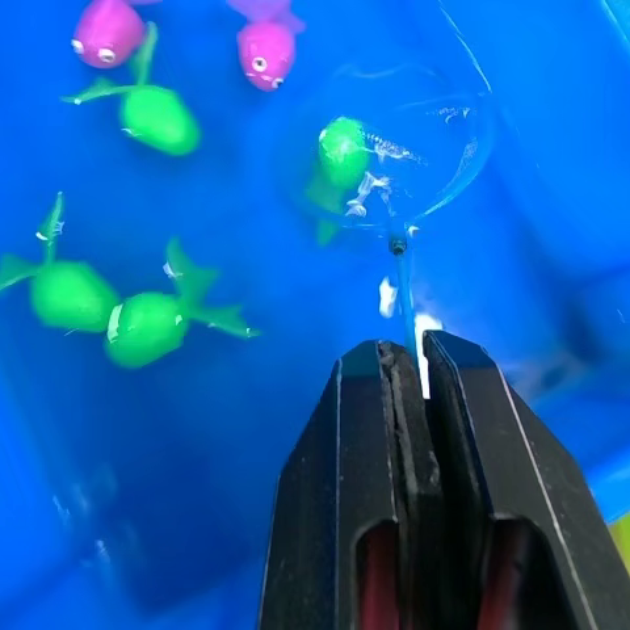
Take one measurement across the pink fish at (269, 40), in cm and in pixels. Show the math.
Real size ≈ 1.9 cm
Opposite edges: (239, 47), (295, 36)
Size in the image = √((295 − 239)² + (47 − 36)²) = 57 px
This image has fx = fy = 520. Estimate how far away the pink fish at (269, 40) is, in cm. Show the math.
Distance from the camera = focal length × real size ÷ size in the image = 520 × 1.9 ÷ 57 = 17.3 cm
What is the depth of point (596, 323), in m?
0.17
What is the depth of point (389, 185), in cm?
17.1
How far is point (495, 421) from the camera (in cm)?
6.6
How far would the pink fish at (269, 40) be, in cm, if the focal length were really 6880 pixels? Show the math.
Distance from the camera = focal length × real size ÷ size in the image = 6880 × 1.9 ÷ 57 = 229.3 cm
